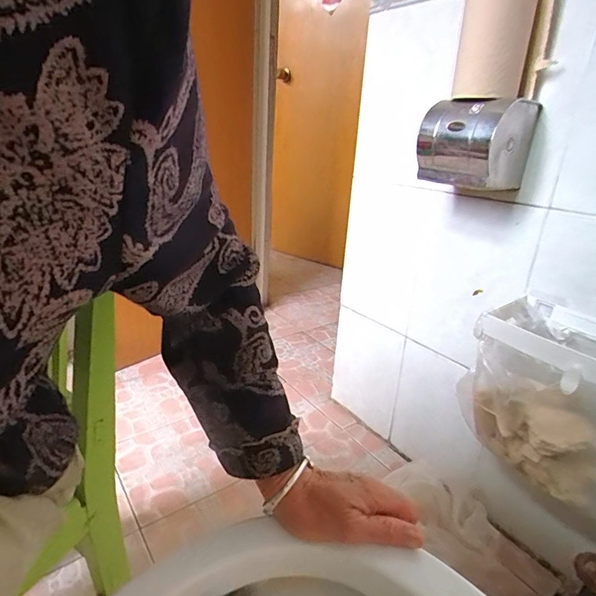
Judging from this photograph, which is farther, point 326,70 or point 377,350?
point 326,70

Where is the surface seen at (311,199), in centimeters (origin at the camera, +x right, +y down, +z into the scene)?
(6.7, -48.7, 201.0)

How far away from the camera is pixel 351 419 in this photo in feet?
3.374

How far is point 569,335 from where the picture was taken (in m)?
0.592

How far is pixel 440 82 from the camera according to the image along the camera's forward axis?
665 millimetres

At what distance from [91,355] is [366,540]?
312 millimetres

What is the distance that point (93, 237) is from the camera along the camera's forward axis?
0.650 ft

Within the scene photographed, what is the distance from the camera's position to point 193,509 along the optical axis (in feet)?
2.539

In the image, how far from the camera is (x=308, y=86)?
1.887m

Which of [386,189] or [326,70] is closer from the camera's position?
[386,189]

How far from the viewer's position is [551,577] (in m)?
0.664

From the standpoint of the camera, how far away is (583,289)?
1.966ft

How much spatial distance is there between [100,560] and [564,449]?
23.60 inches

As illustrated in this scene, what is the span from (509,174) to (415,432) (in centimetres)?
56.3

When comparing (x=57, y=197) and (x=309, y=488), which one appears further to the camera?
(x=309, y=488)

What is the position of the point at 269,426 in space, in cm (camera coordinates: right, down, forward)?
(-2.5, 11.3, 35.7)

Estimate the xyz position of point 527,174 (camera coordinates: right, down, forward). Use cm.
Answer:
(34.9, -18.7, 61.9)

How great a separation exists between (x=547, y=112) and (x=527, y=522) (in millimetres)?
696

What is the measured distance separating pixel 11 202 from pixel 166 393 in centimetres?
100.6

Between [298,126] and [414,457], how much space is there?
162.9cm

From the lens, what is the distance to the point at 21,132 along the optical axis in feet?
0.514

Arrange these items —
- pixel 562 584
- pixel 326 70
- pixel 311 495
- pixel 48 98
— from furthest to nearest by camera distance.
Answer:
pixel 326 70 → pixel 562 584 → pixel 311 495 → pixel 48 98

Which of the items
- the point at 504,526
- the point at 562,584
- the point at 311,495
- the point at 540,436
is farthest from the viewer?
the point at 504,526
